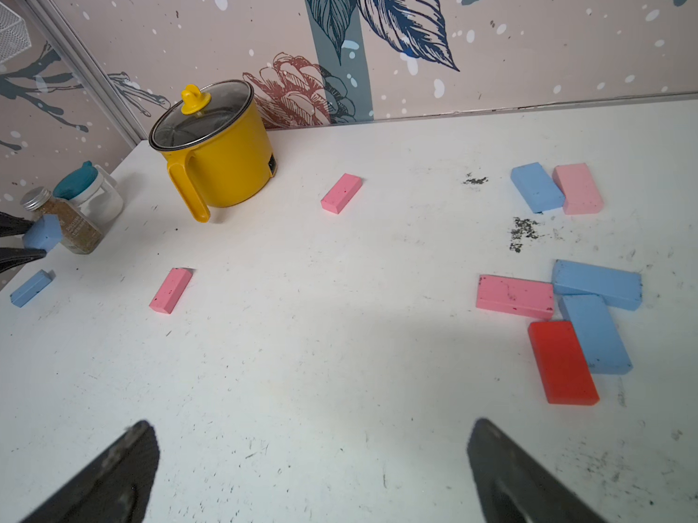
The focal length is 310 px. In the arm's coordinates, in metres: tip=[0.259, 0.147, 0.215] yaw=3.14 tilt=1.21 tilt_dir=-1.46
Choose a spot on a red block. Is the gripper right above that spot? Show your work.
Red block: pixel (562, 362)
Where the gripper would land: (391, 510)
Error right in the image ≈ 0.152 m
Error up in the image ≈ 0.085 m
Image right, in the arm's axes = (cos(yaw), sin(yaw)) = (cos(3.14), sin(3.14)) = (-1.000, 0.002)
Image up, in the arm's axes = (-sin(yaw), cos(yaw)) = (-0.002, -1.000)
Move = error right · image right + error up · image up = 0.152 · (-1.000, 0.002) + 0.085 · (-0.002, -1.000) = (-0.152, -0.085) m
Target = tip + move = (0.259, 0.147) + (-0.152, -0.085) = (0.107, 0.062) m
Distance to move = √((-0.152)² + (-0.085)²) = 0.174 m
Lined up (within 0.02 m)? 0.174 ≥ 0.02, so no
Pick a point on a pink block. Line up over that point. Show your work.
Pink block: pixel (515, 296)
Where the gripper would land: (391, 510)
Error right in the image ≈ 0.140 m
Error up in the image ≈ 0.145 m
Image right, in the arm's axes = (cos(yaw), sin(yaw)) = (cos(3.14), sin(3.14)) = (-1.000, 0.002)
Image up, in the arm's axes = (-sin(yaw), cos(yaw)) = (-0.002, -1.000)
Move = error right · image right + error up · image up = 0.140 · (-1.000, 0.002) + 0.145 · (-0.002, -1.000) = (-0.140, -0.145) m
Target = tip + move = (0.259, 0.147) + (-0.140, -0.145) = (0.119, 0.002) m
Distance to move = √((-0.140)² + (-0.145)²) = 0.202 m
Lined up before moving (within 0.02 m)? 0.202 ≥ 0.02, so no
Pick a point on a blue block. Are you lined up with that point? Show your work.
Blue block: pixel (596, 285)
Where the gripper would land: (391, 510)
Error right in the image ≈ 0.205 m
Error up in the image ≈ 0.144 m
Image right, in the arm's axes = (cos(yaw), sin(yaw)) = (cos(3.14), sin(3.14)) = (-1.000, 0.002)
Image up, in the arm's axes = (-sin(yaw), cos(yaw)) = (-0.002, -1.000)
Move = error right · image right + error up · image up = 0.205 · (-1.000, 0.002) + 0.144 · (-0.002, -1.000) = (-0.205, -0.144) m
Target = tip + move = (0.259, 0.147) + (-0.205, -0.144) = (0.054, 0.003) m
Distance to move = √((-0.205)² + (-0.144)²) = 0.251 m
Lined up (within 0.02 m)? 0.251 ≥ 0.02, so no
